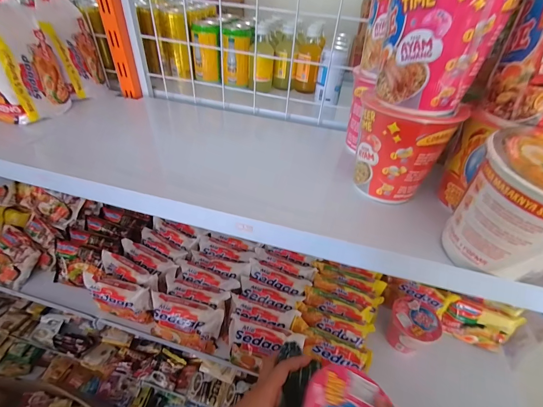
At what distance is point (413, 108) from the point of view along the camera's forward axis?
0.821 ft

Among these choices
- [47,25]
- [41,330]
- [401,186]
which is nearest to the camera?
[401,186]

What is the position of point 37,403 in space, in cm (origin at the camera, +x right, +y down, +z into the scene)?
(-90.5, 77.2, 104.3)

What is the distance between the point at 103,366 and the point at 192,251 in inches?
21.94

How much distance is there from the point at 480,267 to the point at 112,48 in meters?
0.635

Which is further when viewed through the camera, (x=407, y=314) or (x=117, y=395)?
(x=117, y=395)

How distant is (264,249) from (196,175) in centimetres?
26.9

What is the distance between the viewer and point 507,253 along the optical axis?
21.2 cm

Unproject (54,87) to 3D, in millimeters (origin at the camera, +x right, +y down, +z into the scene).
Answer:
(-355, -189, 442)

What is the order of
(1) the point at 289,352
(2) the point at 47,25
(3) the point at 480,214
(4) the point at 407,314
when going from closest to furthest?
(3) the point at 480,214 < (1) the point at 289,352 < (2) the point at 47,25 < (4) the point at 407,314

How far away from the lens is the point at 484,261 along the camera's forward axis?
0.230m

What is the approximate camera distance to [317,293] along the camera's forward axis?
58.3 cm

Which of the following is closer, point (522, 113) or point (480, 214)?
point (480, 214)

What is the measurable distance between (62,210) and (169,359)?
0.530m

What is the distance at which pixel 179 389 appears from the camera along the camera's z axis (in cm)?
83.6

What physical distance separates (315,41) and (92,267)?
27.67 inches

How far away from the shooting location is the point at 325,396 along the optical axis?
0.286m

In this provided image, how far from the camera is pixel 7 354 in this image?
1.196 meters

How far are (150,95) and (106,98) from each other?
0.272 ft

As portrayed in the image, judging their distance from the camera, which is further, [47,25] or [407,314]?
[407,314]

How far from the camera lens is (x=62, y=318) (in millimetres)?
924

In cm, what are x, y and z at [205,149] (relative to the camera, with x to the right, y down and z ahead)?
(-17.0, -14.0, 69.3)

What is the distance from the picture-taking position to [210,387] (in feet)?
2.674
